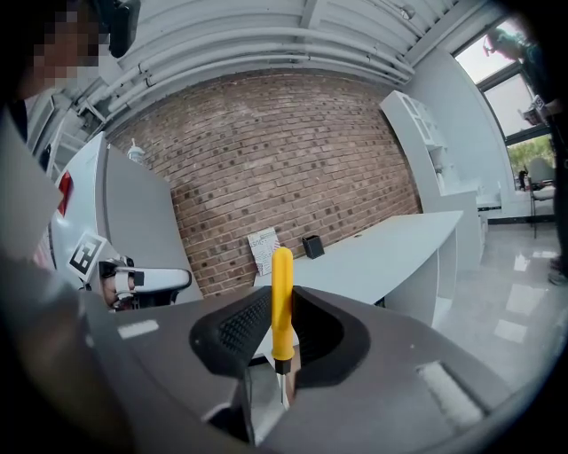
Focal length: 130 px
screwdriver handle pixel	(x=281, y=275)
lens-to-pixel (x=360, y=138) distance	104.1 centimeters
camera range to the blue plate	Can't see any blue plate
